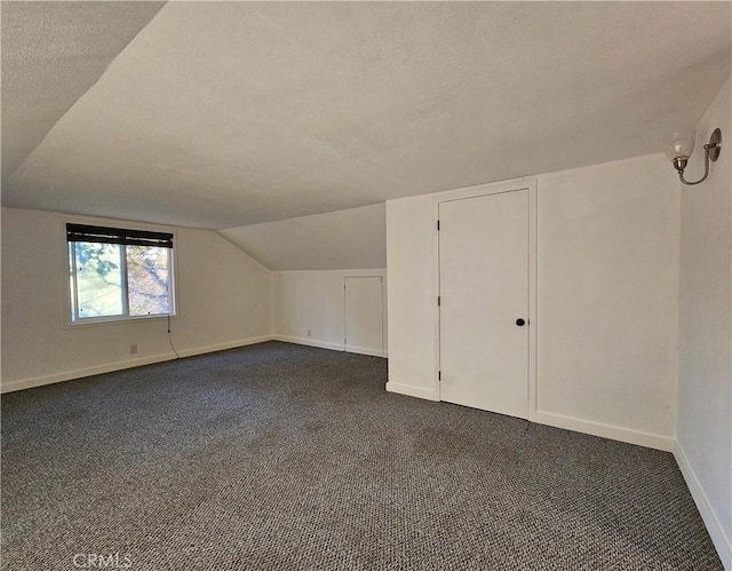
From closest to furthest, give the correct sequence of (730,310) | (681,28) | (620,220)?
(681,28) < (730,310) < (620,220)

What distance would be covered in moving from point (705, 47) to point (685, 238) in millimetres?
1309

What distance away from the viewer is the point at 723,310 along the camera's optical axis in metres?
1.55

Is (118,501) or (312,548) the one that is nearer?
(312,548)

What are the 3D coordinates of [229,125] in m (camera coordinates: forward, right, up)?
(1.88, -0.75, 0.88)

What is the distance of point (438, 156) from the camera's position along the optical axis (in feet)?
7.83

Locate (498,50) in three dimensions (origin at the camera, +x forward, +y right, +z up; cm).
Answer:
(127, 49, 87)

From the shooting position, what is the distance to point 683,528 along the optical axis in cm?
165

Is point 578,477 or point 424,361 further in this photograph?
point 424,361

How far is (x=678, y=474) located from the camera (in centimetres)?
208

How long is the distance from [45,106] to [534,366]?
3.57m

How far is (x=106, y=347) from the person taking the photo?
4.60 metres

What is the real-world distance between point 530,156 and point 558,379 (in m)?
1.77

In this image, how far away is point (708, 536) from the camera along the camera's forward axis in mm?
1598

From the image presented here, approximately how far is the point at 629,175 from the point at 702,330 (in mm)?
1203

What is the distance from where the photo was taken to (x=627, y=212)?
8.07 ft

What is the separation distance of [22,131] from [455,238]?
122 inches

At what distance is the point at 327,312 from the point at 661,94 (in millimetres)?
5059

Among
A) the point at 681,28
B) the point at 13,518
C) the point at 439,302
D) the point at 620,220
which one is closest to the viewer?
the point at 681,28

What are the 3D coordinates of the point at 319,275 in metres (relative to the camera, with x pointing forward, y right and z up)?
(6.09, -0.83, 0.18)

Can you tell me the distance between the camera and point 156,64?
1323 mm

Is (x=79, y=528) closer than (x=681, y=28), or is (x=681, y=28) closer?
(x=681, y=28)

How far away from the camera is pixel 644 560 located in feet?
4.83
